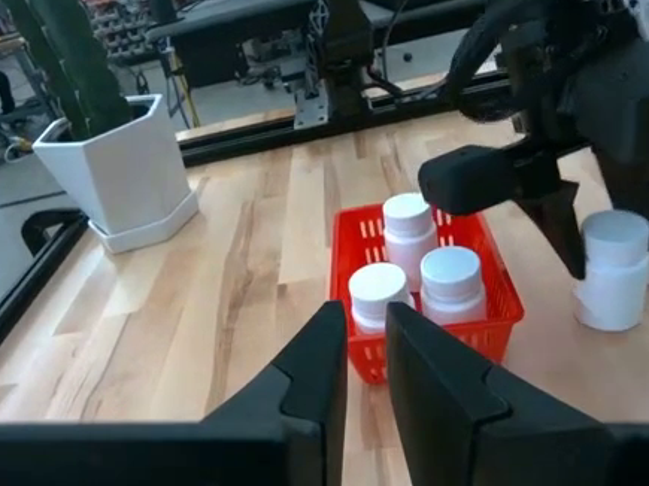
From this vantage point, how far off is point <561, 46> (inches)?
Point <561, 46> sits about 9.6 in away.
From this vantage point, how far off is point <342, 315> (inches)?
Point <342, 315> sits about 3.9 in away.
From this vantage point, how far off is point <263, 340> (inches)?
Point <263, 340> sits about 15.1 in away.
